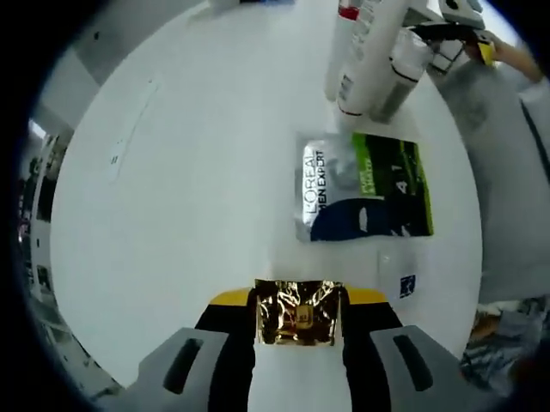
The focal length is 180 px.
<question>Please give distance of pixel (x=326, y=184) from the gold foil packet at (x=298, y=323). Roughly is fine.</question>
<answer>around 13 centimetres</answer>
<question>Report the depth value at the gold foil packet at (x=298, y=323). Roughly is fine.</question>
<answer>around 12 centimetres</answer>
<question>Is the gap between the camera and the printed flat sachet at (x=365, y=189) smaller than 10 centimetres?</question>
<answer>no</answer>
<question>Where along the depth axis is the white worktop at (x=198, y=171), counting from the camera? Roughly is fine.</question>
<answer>around 18 centimetres</answer>
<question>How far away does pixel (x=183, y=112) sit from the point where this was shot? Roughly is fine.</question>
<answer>around 20 centimetres</answer>
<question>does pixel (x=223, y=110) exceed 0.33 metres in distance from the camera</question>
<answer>no</answer>
